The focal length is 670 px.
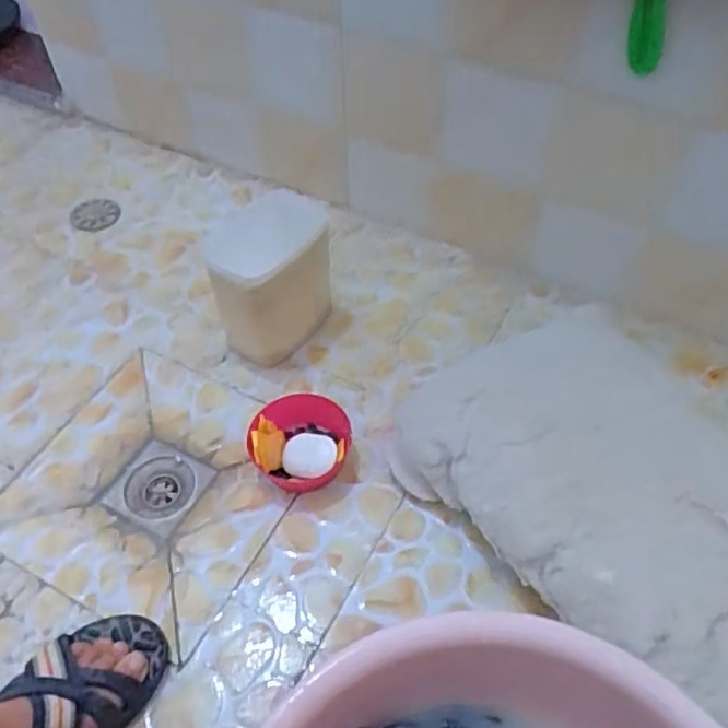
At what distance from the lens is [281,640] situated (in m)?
0.662

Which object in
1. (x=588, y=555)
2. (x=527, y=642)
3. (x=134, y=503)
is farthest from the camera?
(x=134, y=503)

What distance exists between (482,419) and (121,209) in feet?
2.169

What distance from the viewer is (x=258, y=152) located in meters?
1.084

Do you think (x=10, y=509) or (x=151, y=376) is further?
(x=151, y=376)

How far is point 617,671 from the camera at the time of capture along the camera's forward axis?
1.569ft

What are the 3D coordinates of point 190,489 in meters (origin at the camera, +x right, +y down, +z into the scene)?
(-0.202, 0.146, 0.778)

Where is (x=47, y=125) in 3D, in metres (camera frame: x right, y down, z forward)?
(-0.558, -0.421, 1.173)

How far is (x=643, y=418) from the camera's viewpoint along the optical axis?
2.269 feet

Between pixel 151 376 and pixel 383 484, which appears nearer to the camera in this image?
pixel 383 484

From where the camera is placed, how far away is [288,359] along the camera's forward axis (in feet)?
2.821

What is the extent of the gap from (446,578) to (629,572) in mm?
183

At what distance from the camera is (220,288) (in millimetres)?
781

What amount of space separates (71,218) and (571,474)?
0.818 m

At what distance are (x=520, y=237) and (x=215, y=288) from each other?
0.428 meters

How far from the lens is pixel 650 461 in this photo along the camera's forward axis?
658mm

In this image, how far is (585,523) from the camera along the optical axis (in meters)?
0.629

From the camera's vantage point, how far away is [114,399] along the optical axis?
838 mm

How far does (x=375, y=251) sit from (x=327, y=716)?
65.7 centimetres

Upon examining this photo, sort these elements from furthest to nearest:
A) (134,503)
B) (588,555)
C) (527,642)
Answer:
1. (134,503)
2. (588,555)
3. (527,642)

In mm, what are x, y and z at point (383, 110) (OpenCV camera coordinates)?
(28, -367, 966)

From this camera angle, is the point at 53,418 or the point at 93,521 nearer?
the point at 93,521

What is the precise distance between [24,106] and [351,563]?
99.5cm
